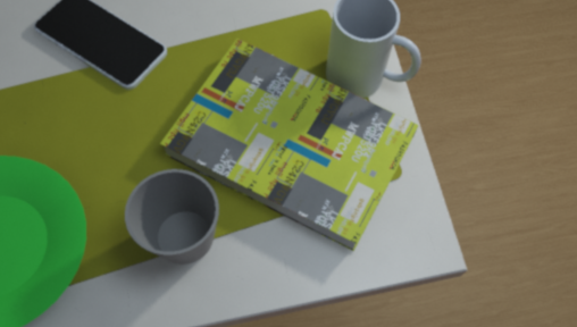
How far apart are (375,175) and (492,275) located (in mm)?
911

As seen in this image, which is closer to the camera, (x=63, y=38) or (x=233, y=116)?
(x=233, y=116)

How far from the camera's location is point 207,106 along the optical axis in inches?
25.65

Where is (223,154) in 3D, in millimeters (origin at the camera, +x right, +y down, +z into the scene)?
(-70, -9, 624)

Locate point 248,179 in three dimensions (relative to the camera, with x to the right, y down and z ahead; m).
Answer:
(-0.042, 0.018, 0.612)

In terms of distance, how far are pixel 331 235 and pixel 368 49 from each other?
7.93 inches

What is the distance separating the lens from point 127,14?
742 millimetres

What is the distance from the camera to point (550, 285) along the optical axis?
1.369m

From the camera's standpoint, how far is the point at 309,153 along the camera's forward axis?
62.6cm

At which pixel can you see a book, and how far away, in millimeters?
[291, 142], 632 millimeters

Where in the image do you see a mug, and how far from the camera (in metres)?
[361,56], 0.617 metres

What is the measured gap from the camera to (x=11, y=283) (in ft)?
1.913

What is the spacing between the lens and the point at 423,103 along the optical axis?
1601 millimetres

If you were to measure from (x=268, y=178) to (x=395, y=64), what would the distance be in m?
0.235

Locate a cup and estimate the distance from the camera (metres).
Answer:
[173, 215], 0.617 metres

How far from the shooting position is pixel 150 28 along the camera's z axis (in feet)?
2.405

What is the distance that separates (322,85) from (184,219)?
219 mm

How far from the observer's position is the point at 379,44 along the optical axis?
603mm
